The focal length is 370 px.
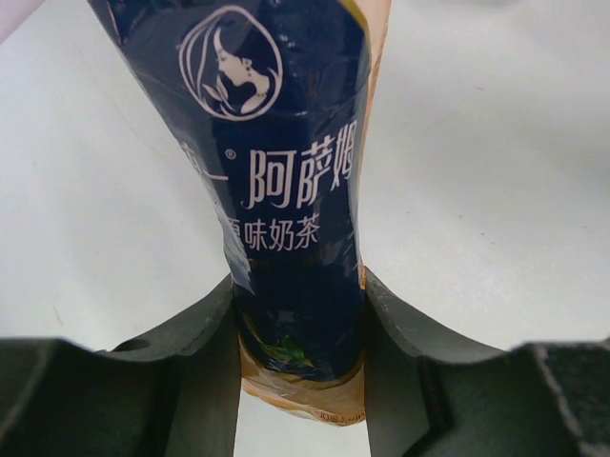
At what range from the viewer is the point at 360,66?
0.249 feet

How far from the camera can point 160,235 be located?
0.387m

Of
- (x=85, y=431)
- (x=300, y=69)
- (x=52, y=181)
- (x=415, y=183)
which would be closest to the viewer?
(x=85, y=431)

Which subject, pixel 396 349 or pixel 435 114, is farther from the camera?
pixel 435 114

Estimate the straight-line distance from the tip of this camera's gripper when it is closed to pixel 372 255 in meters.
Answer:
0.185

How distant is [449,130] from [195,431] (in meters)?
0.318

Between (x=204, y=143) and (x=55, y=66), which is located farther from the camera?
(x=55, y=66)

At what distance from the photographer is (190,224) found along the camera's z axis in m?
0.379

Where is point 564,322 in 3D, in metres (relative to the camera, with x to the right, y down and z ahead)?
(0.194, 0.069, 0.278)

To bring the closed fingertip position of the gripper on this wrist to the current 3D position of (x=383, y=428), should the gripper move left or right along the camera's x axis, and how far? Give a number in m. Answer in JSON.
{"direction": "right", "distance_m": 0.021}

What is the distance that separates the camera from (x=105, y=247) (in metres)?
0.403

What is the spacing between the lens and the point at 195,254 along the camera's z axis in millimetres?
372

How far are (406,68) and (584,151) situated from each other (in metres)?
0.165

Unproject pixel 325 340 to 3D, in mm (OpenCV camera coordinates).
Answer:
(5, 33, 111)

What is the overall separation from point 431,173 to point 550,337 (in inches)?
6.21

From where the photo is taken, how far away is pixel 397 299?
11.0cm

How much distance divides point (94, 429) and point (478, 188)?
1.052ft

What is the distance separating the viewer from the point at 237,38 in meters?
0.063

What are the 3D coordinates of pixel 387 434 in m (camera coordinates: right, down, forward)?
(0.019, 0.049, 0.088)

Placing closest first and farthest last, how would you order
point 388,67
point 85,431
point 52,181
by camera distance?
point 85,431 → point 388,67 → point 52,181

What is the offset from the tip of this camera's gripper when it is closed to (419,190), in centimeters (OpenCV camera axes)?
(9.9, -5.3, 17.4)

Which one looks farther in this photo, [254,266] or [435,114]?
[435,114]

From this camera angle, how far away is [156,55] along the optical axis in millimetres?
67

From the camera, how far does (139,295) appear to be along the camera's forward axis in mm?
381

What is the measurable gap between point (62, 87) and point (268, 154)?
0.518 metres

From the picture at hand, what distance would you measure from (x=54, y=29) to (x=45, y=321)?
1.235 ft

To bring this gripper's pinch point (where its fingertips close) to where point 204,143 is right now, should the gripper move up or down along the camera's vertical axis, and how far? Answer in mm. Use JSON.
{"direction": "up", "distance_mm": 36}
